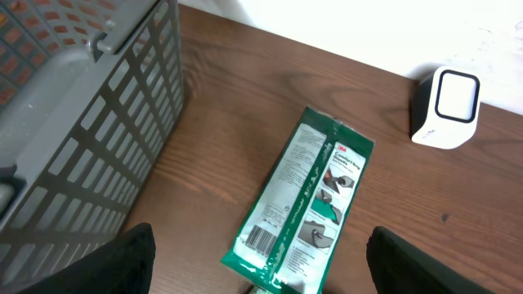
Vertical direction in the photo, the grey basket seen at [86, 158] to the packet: down.
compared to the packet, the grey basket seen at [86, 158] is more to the left in this shot.
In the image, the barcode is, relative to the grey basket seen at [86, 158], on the right.
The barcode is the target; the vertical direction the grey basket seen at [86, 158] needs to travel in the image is down.
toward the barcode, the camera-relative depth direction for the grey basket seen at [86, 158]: farther
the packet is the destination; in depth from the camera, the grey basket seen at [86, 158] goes farther
